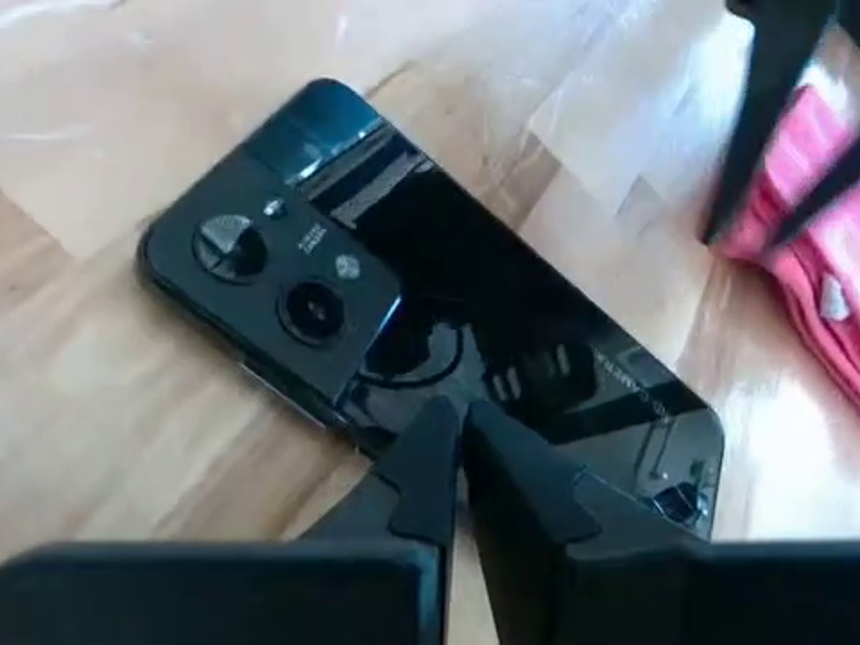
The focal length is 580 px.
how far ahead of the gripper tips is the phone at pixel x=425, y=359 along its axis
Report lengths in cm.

About 1.7 centimetres.

